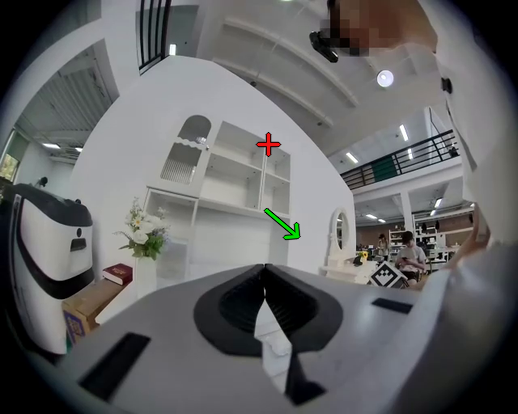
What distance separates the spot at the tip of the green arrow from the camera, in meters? 1.24
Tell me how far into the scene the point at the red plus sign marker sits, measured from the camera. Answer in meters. 1.00
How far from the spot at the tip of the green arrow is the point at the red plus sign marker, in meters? 0.95
